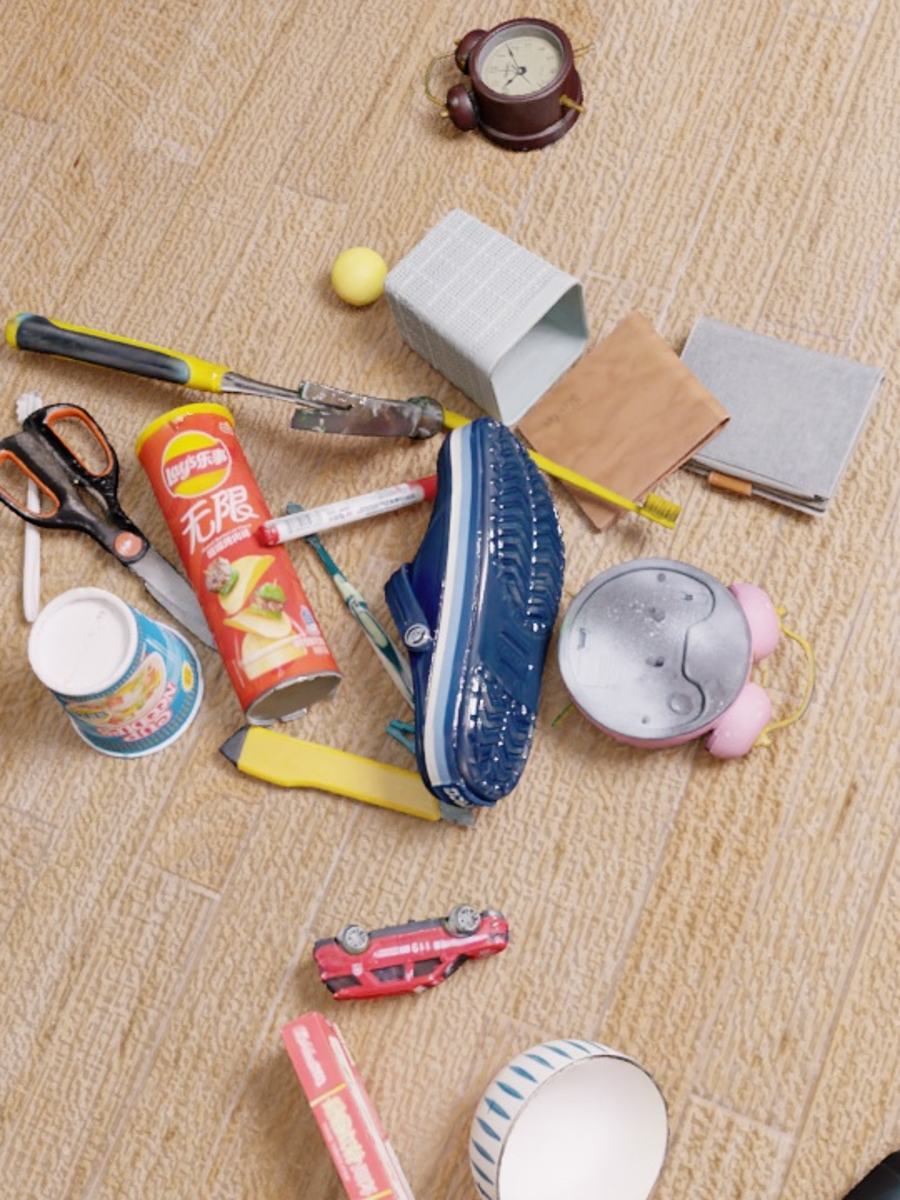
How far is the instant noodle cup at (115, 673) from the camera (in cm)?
98.9
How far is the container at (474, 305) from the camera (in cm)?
104.0
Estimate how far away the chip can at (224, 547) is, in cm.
101.8
